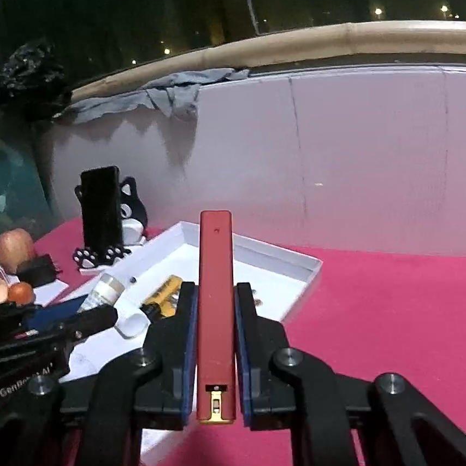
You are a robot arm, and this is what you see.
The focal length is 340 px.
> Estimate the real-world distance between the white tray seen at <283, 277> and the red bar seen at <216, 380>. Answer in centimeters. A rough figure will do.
About 36cm apart.
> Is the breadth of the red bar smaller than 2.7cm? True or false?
True.
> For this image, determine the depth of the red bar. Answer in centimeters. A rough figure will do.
I'd estimate 9cm.
